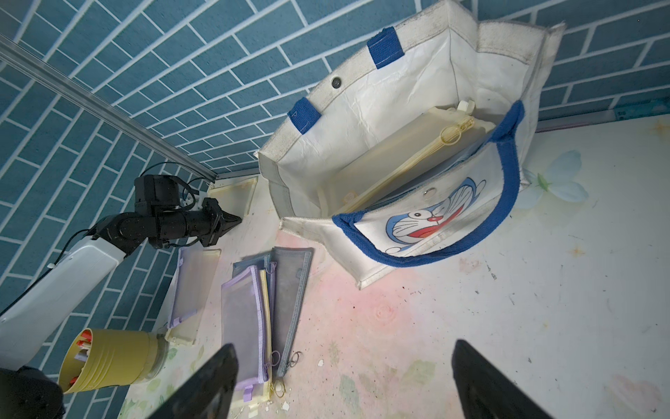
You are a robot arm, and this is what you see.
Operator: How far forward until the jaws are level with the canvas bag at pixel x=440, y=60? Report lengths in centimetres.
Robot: 30.6
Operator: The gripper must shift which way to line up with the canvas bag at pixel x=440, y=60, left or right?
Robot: right
